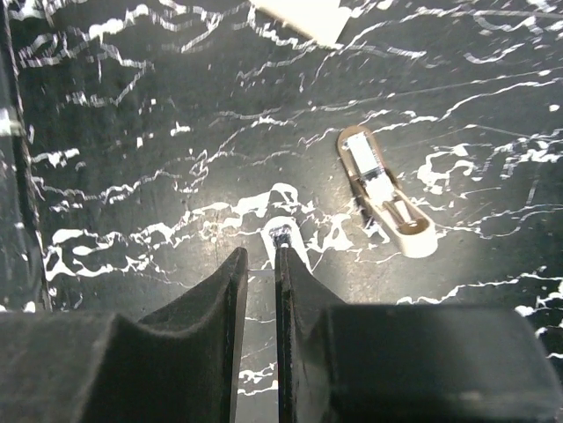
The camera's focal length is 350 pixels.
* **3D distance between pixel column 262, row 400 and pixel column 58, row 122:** 27.8 cm
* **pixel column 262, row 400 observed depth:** 26.8 cm
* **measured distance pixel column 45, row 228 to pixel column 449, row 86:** 33.9 cm
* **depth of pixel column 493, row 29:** 25.5 cm
